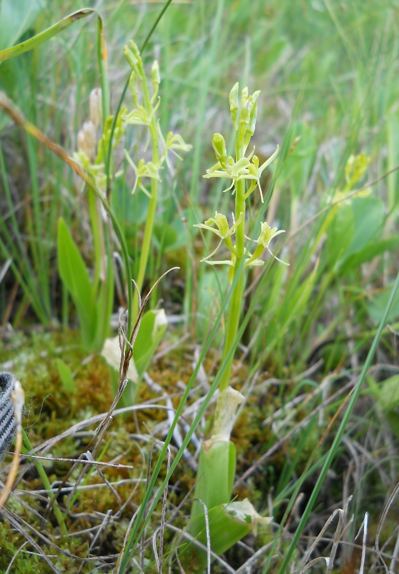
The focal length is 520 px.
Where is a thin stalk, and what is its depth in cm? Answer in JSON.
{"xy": [241, 278], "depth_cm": 13.6}
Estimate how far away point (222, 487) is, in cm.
14.5
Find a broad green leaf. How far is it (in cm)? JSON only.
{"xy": [76, 282], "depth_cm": 20.0}
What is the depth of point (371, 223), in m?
0.238
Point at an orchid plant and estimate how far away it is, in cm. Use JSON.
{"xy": [229, 399], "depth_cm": 14.6}
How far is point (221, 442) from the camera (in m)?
0.146
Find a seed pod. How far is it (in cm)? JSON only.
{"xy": [87, 139], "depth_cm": 17.9}
